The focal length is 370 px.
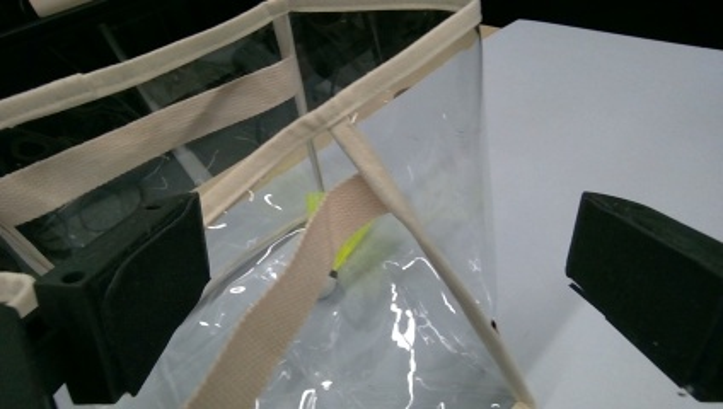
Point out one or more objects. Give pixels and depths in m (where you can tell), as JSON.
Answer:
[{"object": "shuttlecock", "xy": [350, 244]}, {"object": "slack beige handle strap", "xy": [299, 288], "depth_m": 0.145}]

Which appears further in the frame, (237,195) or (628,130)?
(628,130)

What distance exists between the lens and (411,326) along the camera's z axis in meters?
0.277

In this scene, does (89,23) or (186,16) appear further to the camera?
(186,16)

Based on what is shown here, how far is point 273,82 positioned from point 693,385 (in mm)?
239

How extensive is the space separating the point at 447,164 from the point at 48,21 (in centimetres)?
88.8

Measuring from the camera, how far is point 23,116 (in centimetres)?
16.9

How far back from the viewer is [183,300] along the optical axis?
78 mm

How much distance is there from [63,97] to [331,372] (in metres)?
0.226

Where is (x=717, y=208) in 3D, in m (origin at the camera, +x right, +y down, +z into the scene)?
(0.292, 0.003, 0.302)

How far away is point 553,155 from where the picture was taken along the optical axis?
375 mm

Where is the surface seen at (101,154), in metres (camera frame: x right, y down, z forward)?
(-0.156, -0.030, 0.220)

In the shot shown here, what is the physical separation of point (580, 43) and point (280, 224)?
0.487 m

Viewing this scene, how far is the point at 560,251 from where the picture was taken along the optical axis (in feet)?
0.983

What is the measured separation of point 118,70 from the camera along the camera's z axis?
0.177 m

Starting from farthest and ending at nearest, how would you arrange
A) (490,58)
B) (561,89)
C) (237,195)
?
1. (490,58)
2. (561,89)
3. (237,195)

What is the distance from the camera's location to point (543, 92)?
1.486 feet

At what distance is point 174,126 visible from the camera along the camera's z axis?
0.237m
